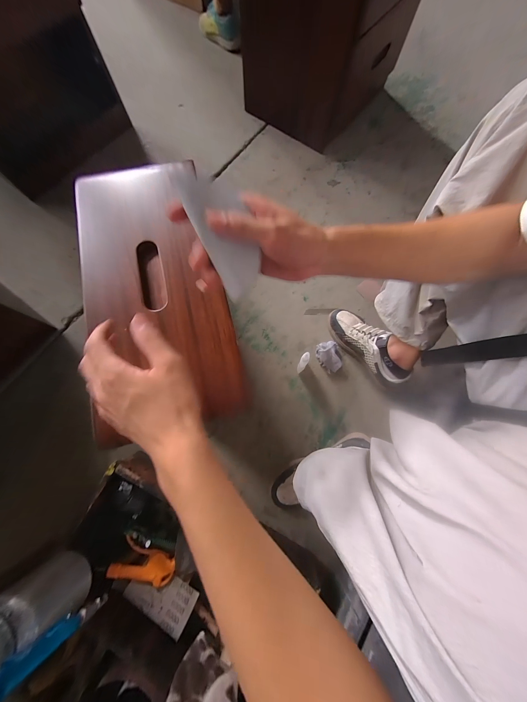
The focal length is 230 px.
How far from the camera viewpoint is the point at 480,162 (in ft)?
0.950

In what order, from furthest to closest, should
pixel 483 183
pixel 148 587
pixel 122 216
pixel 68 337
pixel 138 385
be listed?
pixel 68 337 > pixel 148 587 > pixel 122 216 > pixel 483 183 > pixel 138 385

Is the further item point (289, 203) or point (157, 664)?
point (289, 203)

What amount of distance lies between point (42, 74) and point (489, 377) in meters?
1.469

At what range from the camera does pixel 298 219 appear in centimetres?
21.7

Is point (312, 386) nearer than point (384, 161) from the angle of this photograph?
Yes

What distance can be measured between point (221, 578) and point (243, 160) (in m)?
1.115

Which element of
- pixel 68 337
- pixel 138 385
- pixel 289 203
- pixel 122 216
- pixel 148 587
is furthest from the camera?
pixel 289 203

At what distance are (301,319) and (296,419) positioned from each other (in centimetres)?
29.0

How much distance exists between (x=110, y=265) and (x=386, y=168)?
99.9 cm

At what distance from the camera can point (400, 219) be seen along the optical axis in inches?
30.79

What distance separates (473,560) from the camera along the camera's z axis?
10.3 cm

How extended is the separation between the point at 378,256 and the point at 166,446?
11.04 inches

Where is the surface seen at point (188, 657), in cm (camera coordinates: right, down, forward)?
(-11.2, 46.1, 33.8)

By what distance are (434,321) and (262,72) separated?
110.7 cm

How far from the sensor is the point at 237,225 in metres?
0.210

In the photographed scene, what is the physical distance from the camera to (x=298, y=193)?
808 mm

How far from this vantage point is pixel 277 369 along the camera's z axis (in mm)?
635

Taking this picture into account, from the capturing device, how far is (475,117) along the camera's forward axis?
2.861 ft

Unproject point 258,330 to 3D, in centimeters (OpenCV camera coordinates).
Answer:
(-1.3, -6.1, 67.0)

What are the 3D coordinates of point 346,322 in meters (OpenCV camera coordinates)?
(0.228, -0.079, 0.620)

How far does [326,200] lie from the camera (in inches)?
31.44

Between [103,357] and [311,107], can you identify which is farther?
[311,107]
